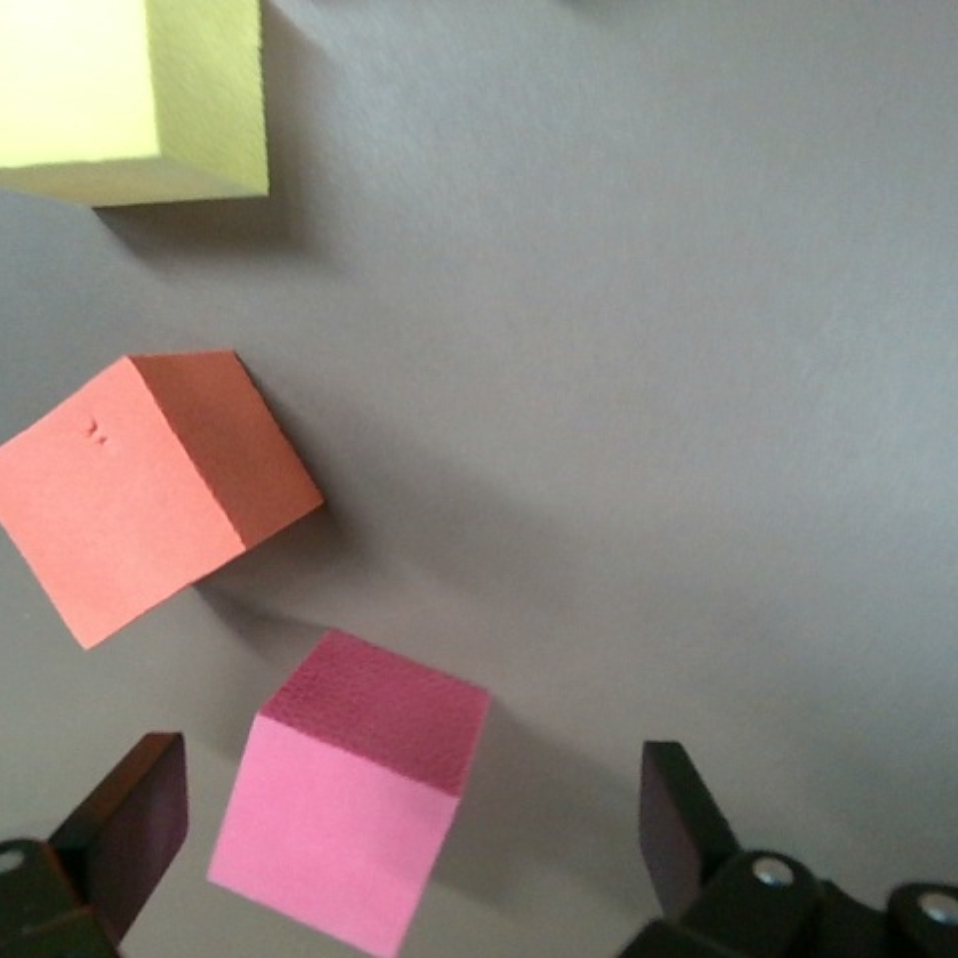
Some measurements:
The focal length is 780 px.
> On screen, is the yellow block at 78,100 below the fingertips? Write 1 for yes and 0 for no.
0.
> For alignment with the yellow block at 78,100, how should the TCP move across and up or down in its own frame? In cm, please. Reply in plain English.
Just 8.1 centimetres left and 15.2 centimetres up.
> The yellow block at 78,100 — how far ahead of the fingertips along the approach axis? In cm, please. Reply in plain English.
The yellow block at 78,100 is 3.2 centimetres ahead.
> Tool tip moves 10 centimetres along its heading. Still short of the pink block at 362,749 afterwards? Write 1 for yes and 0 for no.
0
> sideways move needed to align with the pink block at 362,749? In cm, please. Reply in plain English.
1.7 centimetres left, more or less.
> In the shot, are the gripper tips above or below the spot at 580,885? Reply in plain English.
The gripper tips appear above the spot at 580,885 in the shot.
